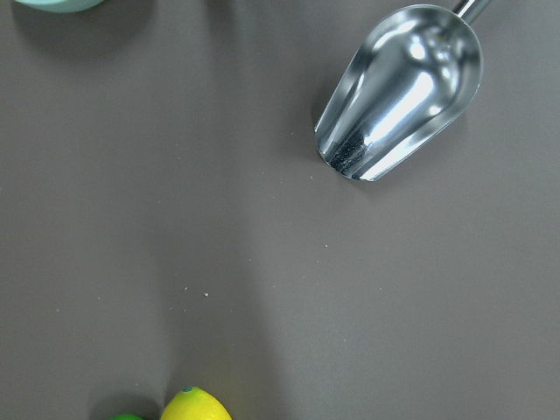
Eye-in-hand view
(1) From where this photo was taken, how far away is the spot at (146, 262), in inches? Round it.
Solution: 15 in.
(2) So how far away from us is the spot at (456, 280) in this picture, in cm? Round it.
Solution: 37 cm.
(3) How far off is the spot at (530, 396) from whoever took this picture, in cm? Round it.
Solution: 36 cm.
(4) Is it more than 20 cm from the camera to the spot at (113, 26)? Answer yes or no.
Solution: Yes.
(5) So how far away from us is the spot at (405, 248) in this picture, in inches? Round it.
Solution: 14 in.
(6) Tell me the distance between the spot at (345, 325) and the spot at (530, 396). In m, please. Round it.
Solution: 0.18 m.
